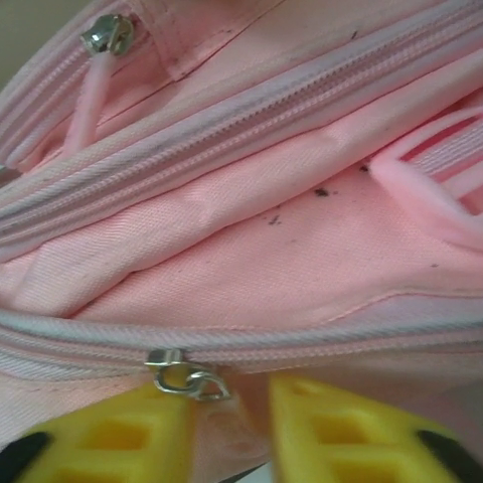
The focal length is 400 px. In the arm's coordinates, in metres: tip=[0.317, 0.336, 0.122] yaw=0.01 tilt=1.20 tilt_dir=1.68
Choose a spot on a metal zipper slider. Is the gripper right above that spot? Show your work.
Metal zipper slider: at (187, 377)
Going straight down, the gripper lands at: (231, 392)
Error right in the image: about -0.006 m
Error up in the image: about -0.001 m
Image right, in the arm's axes = (cos(yaw), sin(yaw)) = (cos(0.01), sin(0.01)) = (1.000, 0.010)
Image up, in the arm's axes = (-sin(yaw), cos(yaw)) = (-0.010, 1.000)
Move = error right * image right + error up * image up = -0.006 * (1.000, 0.010) + (-0.001) * (-0.010, 1.000) = (-0.006, -0.001) m
Goal = tip + move = (0.317, 0.336) + (-0.006, -0.001) = (0.311, 0.335) m
Length of the move = sqrt((-0.006)^2 + (-0.001)^2) = 0.006 m
Lined up (within 0.02 m)? 0.006 < 0.02, so yes
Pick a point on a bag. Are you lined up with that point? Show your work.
Bag: at (233, 253)
Going straight down, the gripper lands at: (231, 392)
Error right in the image: about 0.006 m
Error up in the image: about 0.026 m
Image right, in the arm's axes = (cos(yaw), sin(yaw)) = (cos(0.01), sin(0.01)) = (1.000, 0.010)
Image up, in the arm's axes = (-sin(yaw), cos(yaw)) = (-0.010, 1.000)
Move = error right * image right + error up * image up = 0.006 * (1.000, 0.010) + 0.026 * (-0.010, 1.000) = (0.006, 0.026) m
Goal = tip + move = (0.317, 0.336) + (0.006, 0.026) = (0.323, 0.362) m
Length of the move = sqrt(0.006^2 + 0.026^2) = 0.027 m
Lined up (within 0.02 m)? 0.027 >= 0.02, so no
